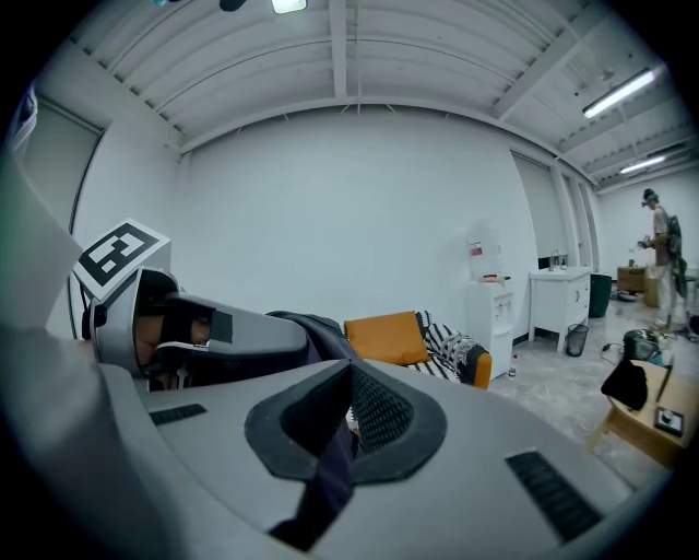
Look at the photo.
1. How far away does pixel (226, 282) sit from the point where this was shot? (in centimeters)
129.7 centimeters
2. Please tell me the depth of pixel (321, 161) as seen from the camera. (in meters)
1.290 meters
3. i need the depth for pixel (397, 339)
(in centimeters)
107.7 centimeters
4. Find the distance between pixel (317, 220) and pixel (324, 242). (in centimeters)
19.8 centimeters
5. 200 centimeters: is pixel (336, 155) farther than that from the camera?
Nope
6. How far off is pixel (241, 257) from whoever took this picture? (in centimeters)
129.4 centimeters
